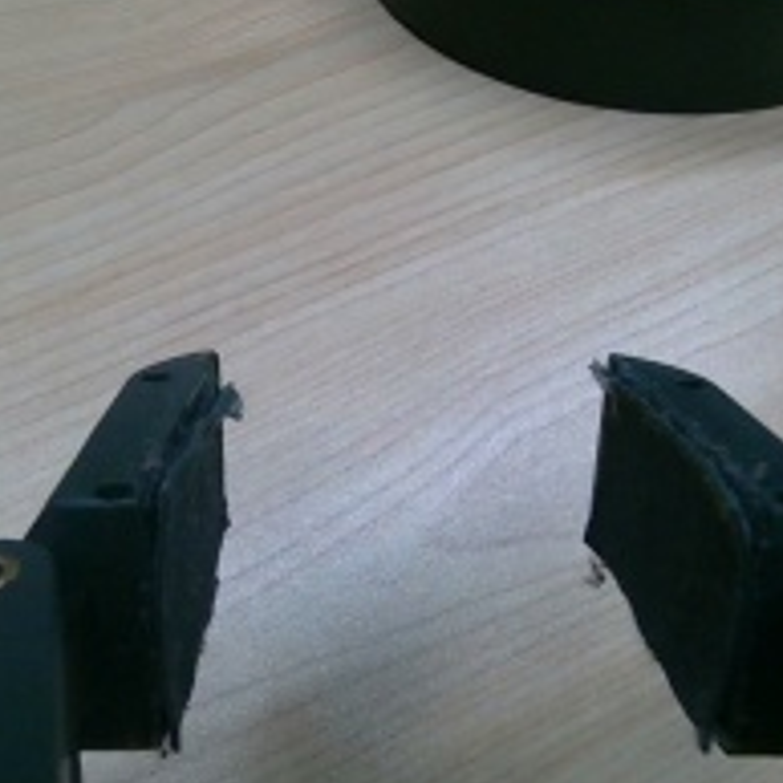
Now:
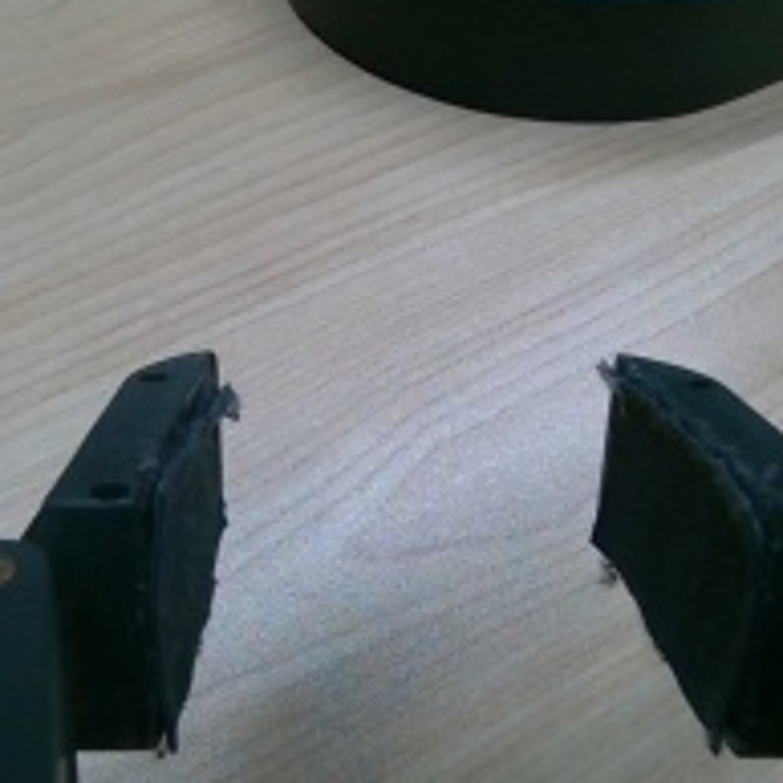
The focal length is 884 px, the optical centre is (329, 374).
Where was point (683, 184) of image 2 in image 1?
[773, 179]
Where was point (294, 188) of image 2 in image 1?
[375, 175]
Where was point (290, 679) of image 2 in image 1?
[370, 664]
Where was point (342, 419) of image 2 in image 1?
[423, 409]
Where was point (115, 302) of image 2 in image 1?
[199, 285]
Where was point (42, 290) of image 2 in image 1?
[127, 271]
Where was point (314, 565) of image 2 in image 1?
[394, 553]
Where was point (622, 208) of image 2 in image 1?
[709, 203]
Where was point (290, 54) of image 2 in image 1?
[371, 39]
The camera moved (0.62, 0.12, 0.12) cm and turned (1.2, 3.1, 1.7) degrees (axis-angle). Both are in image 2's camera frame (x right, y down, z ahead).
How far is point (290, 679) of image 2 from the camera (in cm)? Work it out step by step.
Same point in image 1: (370, 664)
Lens distortion: small
Without the rotation = (370, 664) rotated by (-1.2, -3.1, -1.7) degrees = (331, 684)
Parallax in x = 331 - 290 = 41 px
Pixels from centre = 331 - 329 = 2 px
Depth = (focal length * move right - pixels from centre * move ahead) / parallax = (884 * 0.62 - 2 * 0.12) / 41 = (548.08 - 0.24) / 41 = 547.84 / 41 = 13.4 cm
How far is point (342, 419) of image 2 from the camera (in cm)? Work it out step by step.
Same point in image 1: (423, 409)
Lens distortion: small
Without the rotation = (423, 409) rotated by (-1.2, -3.1, -1.7) degrees = (376, 425)
Parallax in x = 376 - 342 = 34 px
Pixels from centre = 376 - 329 = 47 px
Depth = (focal length * move right - pixels from centre * move ahead) / parallax = (884 * 0.62 - 47 * 0.12) / 34 = (548.08 - 5.64) / 34 = 542.44 / 34 = 16.0 cm
